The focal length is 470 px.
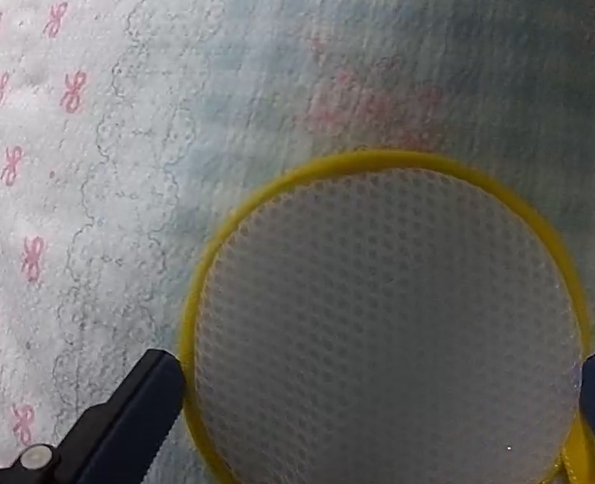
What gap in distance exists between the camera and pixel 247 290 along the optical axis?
0.358 ft

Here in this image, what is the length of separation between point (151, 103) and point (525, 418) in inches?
5.22

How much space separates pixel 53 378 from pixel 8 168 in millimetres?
74

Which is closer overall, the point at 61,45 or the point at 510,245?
the point at 510,245

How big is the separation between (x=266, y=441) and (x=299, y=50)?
4.02 inches

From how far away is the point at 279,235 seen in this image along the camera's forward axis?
109mm

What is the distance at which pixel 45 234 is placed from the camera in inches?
5.40

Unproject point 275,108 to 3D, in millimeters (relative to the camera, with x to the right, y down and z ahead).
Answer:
(-7, -36, 123)

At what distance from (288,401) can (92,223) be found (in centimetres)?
7.9

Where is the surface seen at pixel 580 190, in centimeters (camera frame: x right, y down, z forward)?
(7.2, -1.3, 10.3)

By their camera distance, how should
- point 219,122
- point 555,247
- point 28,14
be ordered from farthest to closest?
point 28,14, point 219,122, point 555,247

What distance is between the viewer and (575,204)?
0.104 m

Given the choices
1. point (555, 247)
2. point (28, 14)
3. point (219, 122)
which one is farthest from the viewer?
point (28, 14)

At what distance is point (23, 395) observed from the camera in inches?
5.31

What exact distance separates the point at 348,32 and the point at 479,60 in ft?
0.121

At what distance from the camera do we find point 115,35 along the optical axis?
138 millimetres

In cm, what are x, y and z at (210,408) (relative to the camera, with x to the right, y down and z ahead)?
(-2.2, 4.0, 10.7)

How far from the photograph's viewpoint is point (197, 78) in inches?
5.11

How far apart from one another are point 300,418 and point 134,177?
8.1 cm

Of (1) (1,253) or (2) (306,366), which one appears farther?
(1) (1,253)

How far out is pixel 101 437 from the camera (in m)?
0.079

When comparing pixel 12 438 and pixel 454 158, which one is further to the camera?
pixel 12 438

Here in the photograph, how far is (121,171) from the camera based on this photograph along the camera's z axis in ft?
0.436
